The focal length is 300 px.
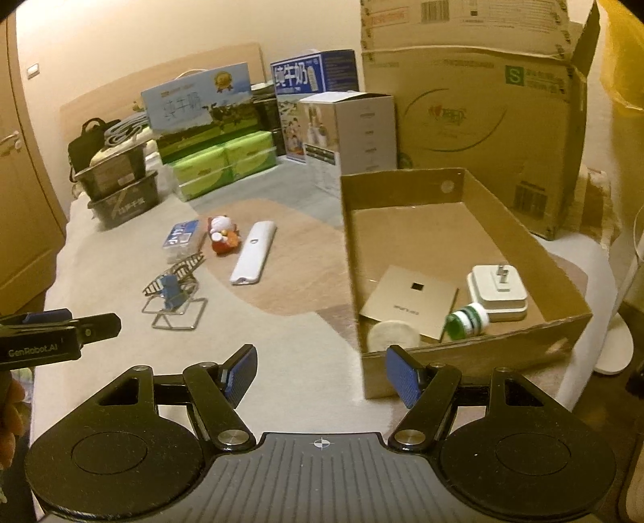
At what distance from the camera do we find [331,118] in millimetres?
437

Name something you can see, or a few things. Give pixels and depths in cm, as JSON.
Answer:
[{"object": "green-capped bottle", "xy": [467, 320], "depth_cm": 24.8}, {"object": "open cardboard tray", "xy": [471, 177], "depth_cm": 40.9}, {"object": "blue label", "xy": [183, 237], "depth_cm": 43.8}, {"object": "white remote", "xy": [253, 253], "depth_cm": 40.7}, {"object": "gold card", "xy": [410, 305], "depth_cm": 29.8}, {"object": "white plug adapter", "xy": [499, 291], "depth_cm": 26.6}]

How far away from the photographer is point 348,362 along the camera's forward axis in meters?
0.269

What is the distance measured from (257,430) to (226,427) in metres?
0.190

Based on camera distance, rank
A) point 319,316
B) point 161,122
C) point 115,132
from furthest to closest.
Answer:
point 115,132 > point 161,122 > point 319,316

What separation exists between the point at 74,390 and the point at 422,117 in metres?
0.657

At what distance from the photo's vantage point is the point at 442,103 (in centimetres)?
39.4

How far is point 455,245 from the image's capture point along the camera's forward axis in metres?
0.378

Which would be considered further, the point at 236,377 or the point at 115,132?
the point at 115,132

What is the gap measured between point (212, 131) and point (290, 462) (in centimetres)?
76.5

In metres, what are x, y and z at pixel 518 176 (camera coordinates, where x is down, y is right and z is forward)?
(-0.152, 0.293, 0.359)

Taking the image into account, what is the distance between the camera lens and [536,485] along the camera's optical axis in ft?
0.113

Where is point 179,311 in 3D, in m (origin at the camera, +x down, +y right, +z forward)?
(0.041, -0.178, 0.351)

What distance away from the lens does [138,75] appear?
1177 mm

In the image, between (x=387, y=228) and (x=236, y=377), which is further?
(x=387, y=228)

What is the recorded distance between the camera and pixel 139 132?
1.035 meters

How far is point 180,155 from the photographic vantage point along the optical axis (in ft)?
2.077

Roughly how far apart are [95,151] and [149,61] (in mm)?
628
